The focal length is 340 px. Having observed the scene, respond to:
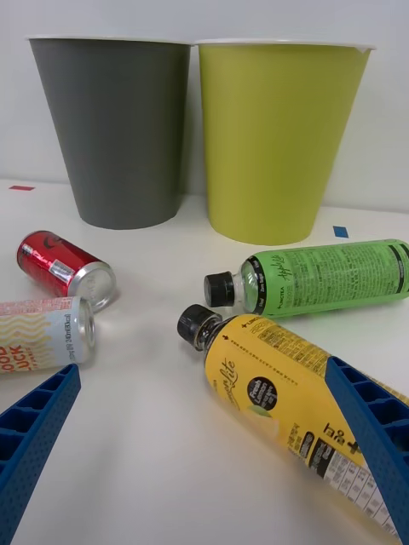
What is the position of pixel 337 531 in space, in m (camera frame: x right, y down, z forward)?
(0.072, 0.139, 0.178)

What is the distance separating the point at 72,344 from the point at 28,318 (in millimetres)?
35

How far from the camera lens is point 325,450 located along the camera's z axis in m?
0.17

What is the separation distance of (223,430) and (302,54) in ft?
1.11

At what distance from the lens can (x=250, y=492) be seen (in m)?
0.19

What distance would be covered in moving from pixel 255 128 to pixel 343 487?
1.104 feet

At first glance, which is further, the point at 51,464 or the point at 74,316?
the point at 74,316

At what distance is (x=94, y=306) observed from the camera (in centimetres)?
32.1

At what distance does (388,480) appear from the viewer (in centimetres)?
9.2

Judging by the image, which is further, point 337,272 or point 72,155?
point 72,155

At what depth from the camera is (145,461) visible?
0.21m

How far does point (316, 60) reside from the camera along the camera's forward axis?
1.047 ft

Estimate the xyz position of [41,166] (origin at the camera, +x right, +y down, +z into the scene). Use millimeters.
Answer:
(-313, -206, 641)

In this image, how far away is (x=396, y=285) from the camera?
12.34 inches

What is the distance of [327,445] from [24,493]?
0.464ft

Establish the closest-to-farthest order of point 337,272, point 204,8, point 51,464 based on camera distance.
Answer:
point 51,464 → point 337,272 → point 204,8

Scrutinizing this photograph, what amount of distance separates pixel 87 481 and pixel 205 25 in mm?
564

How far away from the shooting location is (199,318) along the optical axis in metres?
0.26

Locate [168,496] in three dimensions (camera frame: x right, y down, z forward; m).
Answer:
(-0.020, 0.129, 0.191)

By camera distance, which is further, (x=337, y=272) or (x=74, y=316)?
(x=337, y=272)

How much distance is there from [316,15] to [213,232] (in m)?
0.33

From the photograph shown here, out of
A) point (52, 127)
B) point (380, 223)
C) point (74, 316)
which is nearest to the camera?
point (74, 316)

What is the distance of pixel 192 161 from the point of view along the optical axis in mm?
567
